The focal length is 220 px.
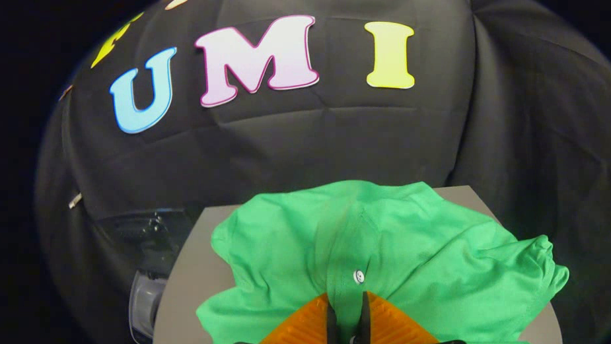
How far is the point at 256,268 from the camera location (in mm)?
163

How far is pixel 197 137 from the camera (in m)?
0.650

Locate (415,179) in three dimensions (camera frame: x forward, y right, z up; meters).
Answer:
(0.773, 0.427, -0.023)

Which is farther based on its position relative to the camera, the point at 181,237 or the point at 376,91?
the point at 376,91

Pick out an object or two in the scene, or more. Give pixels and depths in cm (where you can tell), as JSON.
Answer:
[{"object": "grey table", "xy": [184, 301], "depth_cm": 15.9}, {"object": "white button", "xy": [358, 276]}, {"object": "green shirt", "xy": [425, 255]}]

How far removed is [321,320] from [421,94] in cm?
73.9

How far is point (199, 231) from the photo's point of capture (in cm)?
25.7

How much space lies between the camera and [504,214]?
0.502 m

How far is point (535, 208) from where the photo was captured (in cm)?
36.3

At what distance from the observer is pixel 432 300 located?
105mm

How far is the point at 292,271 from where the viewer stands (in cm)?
15.6

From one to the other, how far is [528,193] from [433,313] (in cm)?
66.8

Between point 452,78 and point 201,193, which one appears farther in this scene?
point 201,193

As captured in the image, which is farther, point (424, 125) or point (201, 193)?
point (201, 193)

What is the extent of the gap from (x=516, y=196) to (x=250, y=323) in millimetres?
800

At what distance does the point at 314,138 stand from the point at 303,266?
57.8 cm

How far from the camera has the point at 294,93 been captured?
62.3 cm

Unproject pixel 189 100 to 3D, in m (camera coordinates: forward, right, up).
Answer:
(0.587, -0.383, 0.273)
